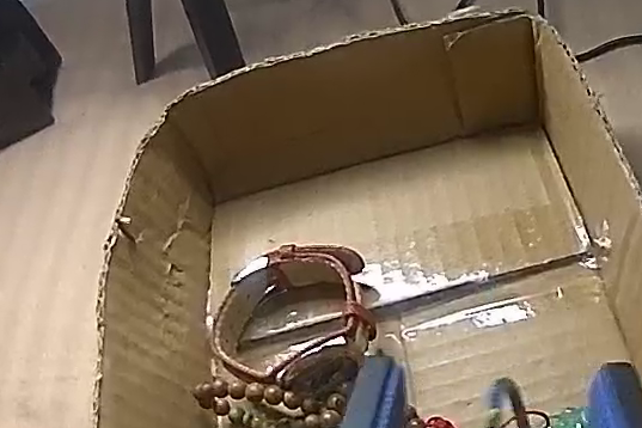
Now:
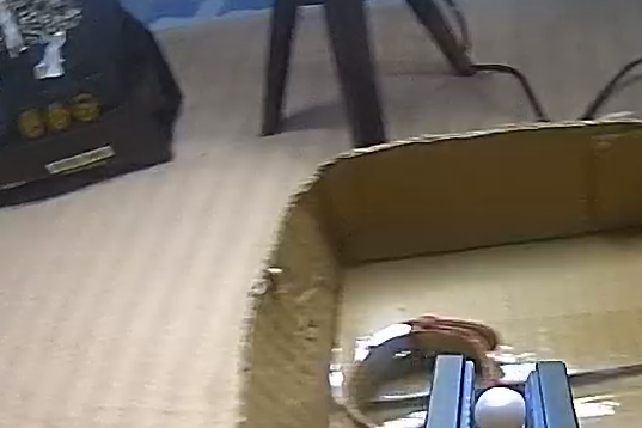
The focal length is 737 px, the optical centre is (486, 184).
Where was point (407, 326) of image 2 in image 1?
[265, 258]
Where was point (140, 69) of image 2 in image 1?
[10, 40]
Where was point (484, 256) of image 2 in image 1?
[351, 175]
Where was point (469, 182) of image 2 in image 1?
[321, 101]
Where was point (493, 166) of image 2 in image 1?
[342, 82]
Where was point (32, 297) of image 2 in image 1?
out of view
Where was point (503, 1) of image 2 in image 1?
out of view
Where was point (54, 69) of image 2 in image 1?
out of view
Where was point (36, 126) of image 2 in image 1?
out of view
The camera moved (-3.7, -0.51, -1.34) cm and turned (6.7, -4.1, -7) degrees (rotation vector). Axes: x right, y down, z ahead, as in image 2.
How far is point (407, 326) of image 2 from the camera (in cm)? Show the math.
Match in image 1: (265, 258)
Lens distortion: too large to triangulate
Depth ~ 28.4 cm
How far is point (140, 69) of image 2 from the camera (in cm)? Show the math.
Match in image 1: (10, 40)
Lens distortion: too large to triangulate
Depth ~ 39.5 cm
